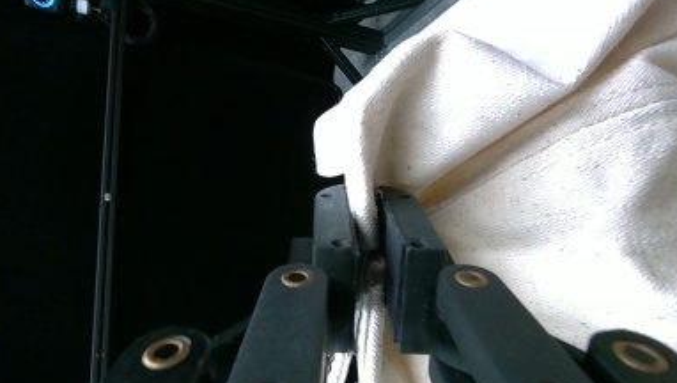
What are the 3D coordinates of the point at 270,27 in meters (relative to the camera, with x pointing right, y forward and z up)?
(-0.266, 1.493, 0.639)

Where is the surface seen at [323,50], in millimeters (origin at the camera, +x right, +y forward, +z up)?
(-67, 1689, 618)

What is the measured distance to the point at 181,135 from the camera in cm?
128.2

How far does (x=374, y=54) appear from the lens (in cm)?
162.6

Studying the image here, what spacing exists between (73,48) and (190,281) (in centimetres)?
81.6

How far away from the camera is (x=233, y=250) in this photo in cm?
128.2

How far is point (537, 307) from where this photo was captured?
152 mm

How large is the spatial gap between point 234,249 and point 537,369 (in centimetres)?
130.4

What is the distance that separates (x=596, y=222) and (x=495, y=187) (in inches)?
1.45

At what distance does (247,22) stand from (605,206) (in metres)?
1.546

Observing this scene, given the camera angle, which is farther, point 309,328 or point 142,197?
point 142,197

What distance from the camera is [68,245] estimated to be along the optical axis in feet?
3.537

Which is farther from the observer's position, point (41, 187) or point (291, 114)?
point (291, 114)

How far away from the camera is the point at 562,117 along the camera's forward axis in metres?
0.143

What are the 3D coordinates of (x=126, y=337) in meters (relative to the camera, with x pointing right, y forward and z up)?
(-0.610, 1.086, -0.421)

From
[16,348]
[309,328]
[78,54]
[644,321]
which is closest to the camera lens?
[309,328]

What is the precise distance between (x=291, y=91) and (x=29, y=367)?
1.207 metres

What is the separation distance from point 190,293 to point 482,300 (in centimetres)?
126.5

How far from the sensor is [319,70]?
1667 mm

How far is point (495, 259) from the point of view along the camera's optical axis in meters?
0.161

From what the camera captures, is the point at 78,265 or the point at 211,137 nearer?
the point at 78,265

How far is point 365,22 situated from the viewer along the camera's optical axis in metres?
1.638

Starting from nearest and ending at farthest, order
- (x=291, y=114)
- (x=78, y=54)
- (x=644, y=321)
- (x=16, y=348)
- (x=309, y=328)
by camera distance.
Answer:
(x=309, y=328)
(x=644, y=321)
(x=16, y=348)
(x=78, y=54)
(x=291, y=114)
